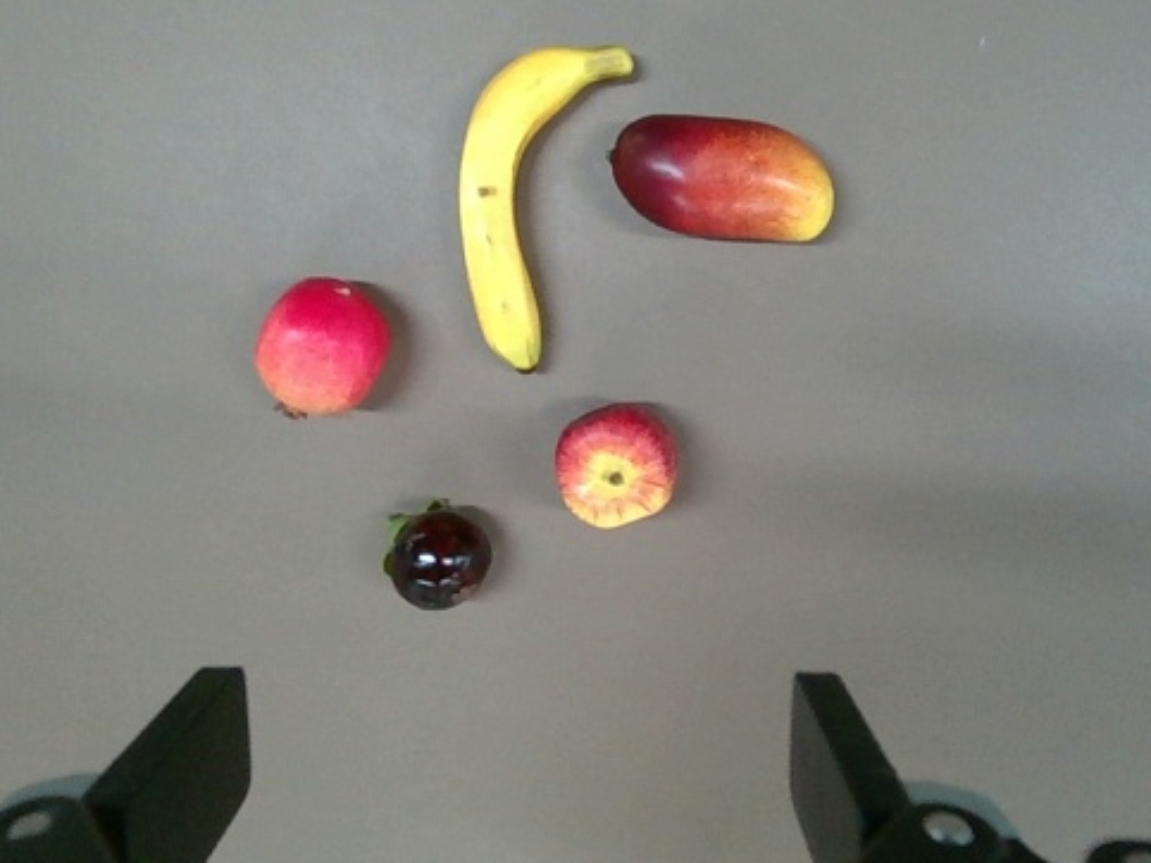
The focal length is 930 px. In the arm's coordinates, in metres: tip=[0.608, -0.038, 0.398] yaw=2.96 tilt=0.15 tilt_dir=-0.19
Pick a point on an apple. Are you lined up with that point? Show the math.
Apple: pixel (618, 468)
Spot straight below the gripper: (653, 426)
Offset right in the picture ~ -0.018 m
Offset up in the picture ~ -0.022 m
Picture right, in the arm's axes = (cos(yaw), sin(yaw)) = (cos(2.96), sin(2.96)) = (-0.984, 0.181)
Picture up, in the arm's axes = (-sin(yaw), cos(yaw)) = (-0.181, -0.984)
Move = offset right * picture right + offset up * picture up = -0.018 * (-0.984, 0.181) + (-0.022) * (-0.181, -0.984) = (0.022, 0.018) m
Goal = tip + move = (0.608, -0.038) + (0.022, 0.018) = (0.630, -0.020) m
Length of the move = sqrt(0.022**2 + 0.018**2) = 0.028 m
Lined up (within 0.02 m)? 0.028 >= 0.02, so no
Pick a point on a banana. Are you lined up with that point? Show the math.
Banana: pixel (504, 206)
Spot straight below the gripper: (653, 426)
Offset right in the picture ~ -0.083 m
Offset up in the picture ~ 0.123 m
Picture right, in the arm's axes = (cos(yaw), sin(yaw)) = (cos(2.96), sin(2.96)) = (-0.984, 0.181)
Picture up, in the arm's axes = (-sin(yaw), cos(yaw)) = (-0.181, -0.984)
Move = offset right * picture right + offset up * picture up = -0.083 * (-0.984, 0.181) + 0.123 * (-0.181, -0.984) = (0.059, -0.136) m
Goal = tip + move = (0.608, -0.038) + (0.059, -0.136) = (0.667, -0.174) m
Length of the move = sqrt(0.059**2 + (-0.136)**2) = 0.148 m
Lined up (within 0.02 m)? 0.148 >= 0.02, so no
